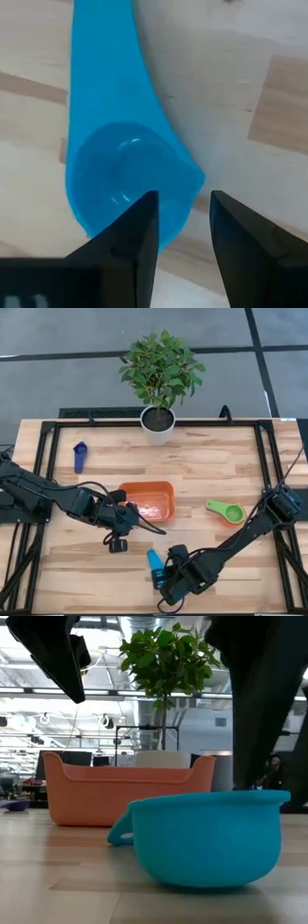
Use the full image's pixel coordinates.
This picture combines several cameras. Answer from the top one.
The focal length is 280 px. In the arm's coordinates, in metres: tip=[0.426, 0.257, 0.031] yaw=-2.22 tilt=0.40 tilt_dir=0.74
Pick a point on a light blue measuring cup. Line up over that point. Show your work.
Light blue measuring cup: pixel (113, 162)
Where the gripper would land: (200, 184)
Offset right in the picture: about -0.044 m
Offset up in the picture: about 0.005 m
Picture right, in the arm's axes = (cos(yaw), sin(yaw)) = (cos(-2.22), sin(-2.22)) = (-0.605, -0.797)
Picture up, in the arm's axes = (-sin(yaw), cos(yaw)) = (0.797, -0.605)
Move = offset right * picture right + offset up * picture up = -0.044 * (-0.605, -0.797) + 0.005 * (0.797, -0.605) = (0.031, 0.032) m
New position = tip + move = (0.426, 0.257) + (0.031, 0.032) = (0.457, 0.289) m
Distance to move = sqrt(0.031^2 + 0.032^2) = 0.045 m
Lined up before the move (within 0.02 m)? 0.045 >= 0.02, so no
